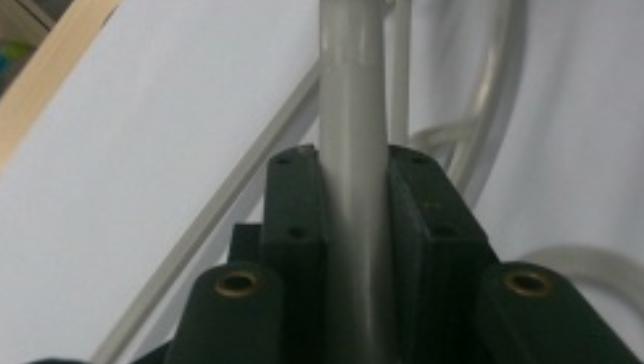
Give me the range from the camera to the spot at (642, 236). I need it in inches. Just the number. 7.9
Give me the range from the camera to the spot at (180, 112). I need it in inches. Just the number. 12.7
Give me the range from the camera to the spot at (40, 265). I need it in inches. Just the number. 12.2
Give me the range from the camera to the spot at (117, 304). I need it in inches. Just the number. 10.8
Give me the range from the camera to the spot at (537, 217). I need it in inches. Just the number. 8.6
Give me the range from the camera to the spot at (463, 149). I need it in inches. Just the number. 9.3
